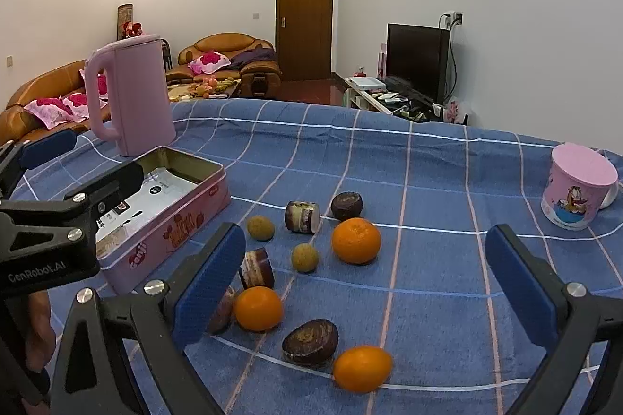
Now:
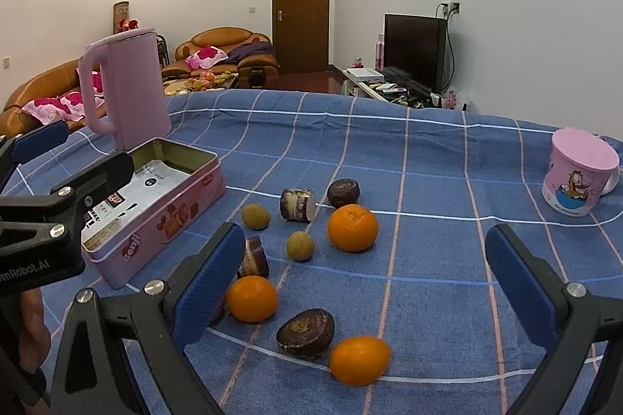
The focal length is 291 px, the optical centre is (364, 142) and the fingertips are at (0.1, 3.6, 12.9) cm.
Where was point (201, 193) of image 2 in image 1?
[206, 203]
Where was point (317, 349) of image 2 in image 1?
[321, 357]
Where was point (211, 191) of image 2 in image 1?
[217, 201]
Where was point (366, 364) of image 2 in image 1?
[369, 372]
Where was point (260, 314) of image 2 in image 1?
[265, 323]
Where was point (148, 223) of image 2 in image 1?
[155, 232]
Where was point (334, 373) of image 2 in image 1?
[338, 381]
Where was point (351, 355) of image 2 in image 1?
[354, 363]
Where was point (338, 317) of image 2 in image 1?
[341, 328]
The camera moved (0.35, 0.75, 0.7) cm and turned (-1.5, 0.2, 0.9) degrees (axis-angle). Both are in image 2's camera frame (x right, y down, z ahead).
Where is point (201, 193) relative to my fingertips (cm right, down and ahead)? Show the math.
Same point in image 1: (206, 203)
Lens distortion: too large to triangulate
Depth by eye ≈ 28.6 cm
Right of the camera ≈ -18.3 cm
Down from the camera ≈ 5.7 cm
Offset = (right, down, depth) - fingertips = (-18.3, 5.7, 28.6) - (0.1, 3.6, 12.9) = (-18.4, 2.1, 15.7) cm
Would the fingertips close on that exact spot? no
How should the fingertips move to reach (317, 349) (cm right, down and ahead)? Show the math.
Same point in image 1: (321, 357)
Lens distortion: too large to triangulate
Depth by eye ≈ 14.7 cm
Right of the camera ≈ -2.9 cm
Down from the camera ≈ 13.0 cm
Offset = (right, down, depth) - fingertips = (-2.9, 13.0, 14.7) - (0.1, 3.6, 12.9) = (-3.0, 9.4, 1.8) cm
Would the fingertips close on that exact spot? no
